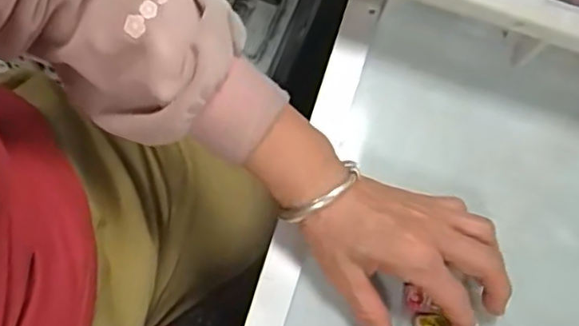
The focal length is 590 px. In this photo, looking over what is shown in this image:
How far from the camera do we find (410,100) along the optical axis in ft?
1.441

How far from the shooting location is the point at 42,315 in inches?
12.79

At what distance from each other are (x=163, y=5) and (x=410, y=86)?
197 millimetres

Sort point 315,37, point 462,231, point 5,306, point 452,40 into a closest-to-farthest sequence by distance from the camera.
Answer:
point 5,306, point 462,231, point 452,40, point 315,37

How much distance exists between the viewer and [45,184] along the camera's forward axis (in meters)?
0.361

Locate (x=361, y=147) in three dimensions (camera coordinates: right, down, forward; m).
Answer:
(0.049, -0.010, 0.428)

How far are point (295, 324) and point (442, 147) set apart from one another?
16.2 cm

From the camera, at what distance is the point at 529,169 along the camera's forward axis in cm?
43.5

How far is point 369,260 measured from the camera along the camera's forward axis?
1.156 ft

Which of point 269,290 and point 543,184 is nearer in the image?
point 269,290

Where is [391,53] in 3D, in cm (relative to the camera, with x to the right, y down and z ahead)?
(7.3, -7.9, 45.2)

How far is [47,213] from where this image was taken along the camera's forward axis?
35.3cm

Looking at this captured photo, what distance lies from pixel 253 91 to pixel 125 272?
177 millimetres

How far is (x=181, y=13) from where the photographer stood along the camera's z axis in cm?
32.8

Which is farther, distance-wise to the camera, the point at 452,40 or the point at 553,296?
the point at 452,40

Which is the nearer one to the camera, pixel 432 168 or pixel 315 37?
pixel 432 168

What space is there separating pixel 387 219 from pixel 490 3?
15.2 centimetres

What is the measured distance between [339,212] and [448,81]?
15.6 centimetres

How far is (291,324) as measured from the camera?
0.384 metres

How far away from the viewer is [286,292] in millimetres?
386

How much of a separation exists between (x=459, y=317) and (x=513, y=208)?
3.87 inches

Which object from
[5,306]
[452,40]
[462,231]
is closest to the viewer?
[5,306]

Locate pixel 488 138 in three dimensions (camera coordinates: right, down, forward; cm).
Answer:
(13.8, -1.6, 43.8)
